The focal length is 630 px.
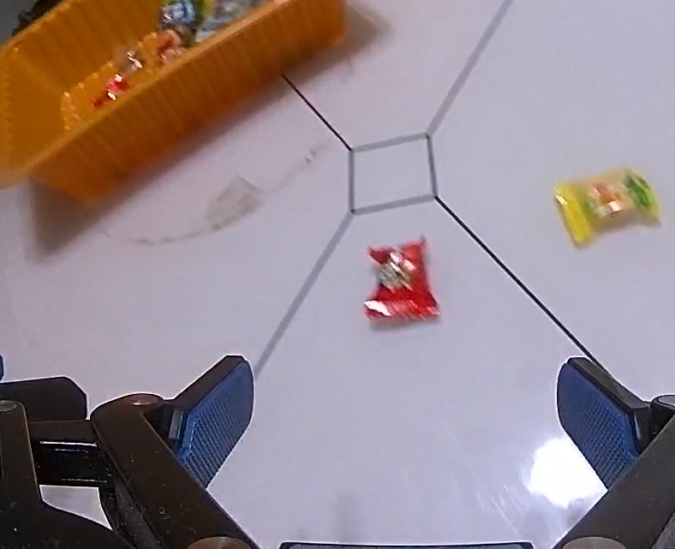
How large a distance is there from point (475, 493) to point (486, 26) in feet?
0.947

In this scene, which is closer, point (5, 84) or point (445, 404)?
point (445, 404)

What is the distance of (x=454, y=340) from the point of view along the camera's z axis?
10.94 inches

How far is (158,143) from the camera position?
405 mm

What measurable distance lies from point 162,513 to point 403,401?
211 millimetres

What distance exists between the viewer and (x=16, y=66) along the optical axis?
46.8 cm

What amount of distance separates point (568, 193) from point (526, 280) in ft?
0.155

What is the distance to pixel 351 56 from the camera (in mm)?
408

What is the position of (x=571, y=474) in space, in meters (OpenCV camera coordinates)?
(0.089, 0.080, 0.230)

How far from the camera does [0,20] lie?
7.160 feet

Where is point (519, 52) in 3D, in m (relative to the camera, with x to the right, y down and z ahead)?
(0.109, -0.134, 0.360)

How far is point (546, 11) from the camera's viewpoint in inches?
14.67

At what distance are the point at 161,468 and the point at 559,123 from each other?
11.78 inches

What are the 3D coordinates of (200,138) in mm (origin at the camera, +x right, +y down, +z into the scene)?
(-92, -88, 411)

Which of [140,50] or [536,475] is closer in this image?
[536,475]

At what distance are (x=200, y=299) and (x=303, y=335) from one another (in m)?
0.068

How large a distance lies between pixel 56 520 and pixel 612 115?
1.068ft

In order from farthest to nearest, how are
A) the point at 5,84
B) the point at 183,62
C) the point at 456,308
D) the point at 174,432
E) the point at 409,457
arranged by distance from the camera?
1. the point at 5,84
2. the point at 183,62
3. the point at 456,308
4. the point at 409,457
5. the point at 174,432

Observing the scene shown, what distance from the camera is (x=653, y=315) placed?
0.822ft

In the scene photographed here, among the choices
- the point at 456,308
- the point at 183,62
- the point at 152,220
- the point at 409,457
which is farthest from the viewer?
the point at 152,220

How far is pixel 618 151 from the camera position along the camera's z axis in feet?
0.980

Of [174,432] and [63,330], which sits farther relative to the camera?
[63,330]

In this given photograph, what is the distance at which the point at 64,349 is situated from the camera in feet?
1.161
